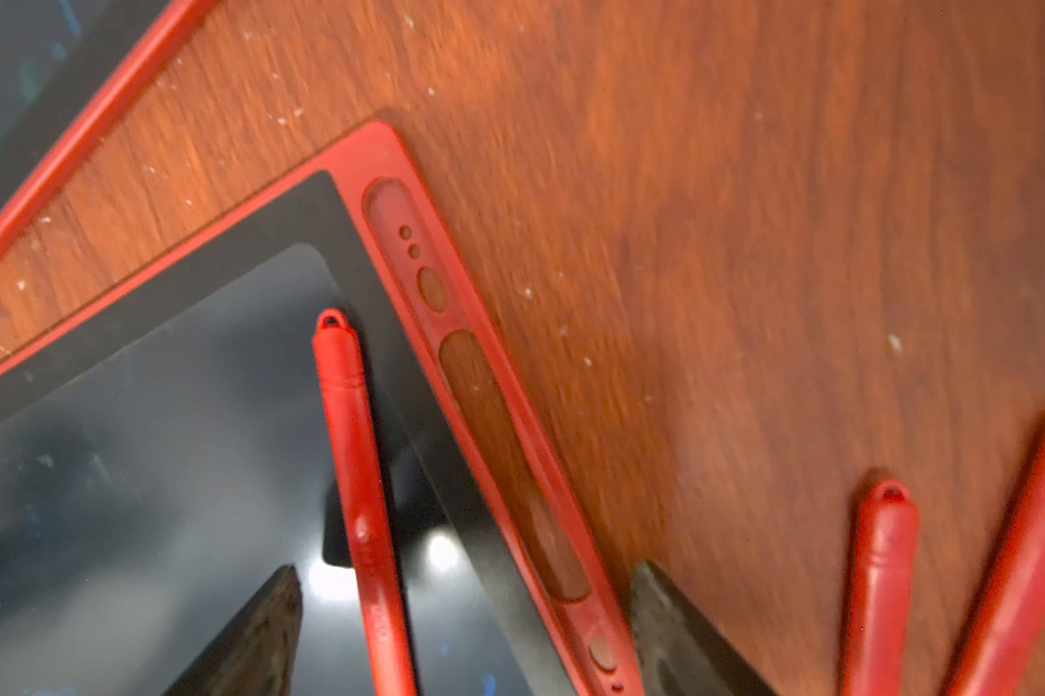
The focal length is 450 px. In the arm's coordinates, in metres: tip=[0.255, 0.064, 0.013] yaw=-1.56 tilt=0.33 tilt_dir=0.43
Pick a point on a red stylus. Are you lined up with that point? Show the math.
Red stylus: at (339, 363)
Where the gripper would land: (477, 581)
Error right in the picture ≈ -0.028 m
Error up in the picture ≈ 0.045 m
Picture right, in the arm's axes = (cos(yaw), sin(yaw)) = (cos(-1.56), sin(-1.56)) = (0.011, -1.000)
Picture up, in the arm's axes = (-sin(yaw), cos(yaw)) = (1.000, 0.011)
Move = error right × picture right + error up × picture up = -0.028 × (0.011, -1.000) + 0.045 × (1.000, 0.011) = (0.045, 0.028) m
New position = tip + move = (0.255, 0.064) + (0.045, 0.028) = (0.300, 0.092) m
Length of the move = √(0.045² + 0.028²) = 0.053 m
Lined up (within 0.02 m)? 0.053 ≥ 0.02, so no
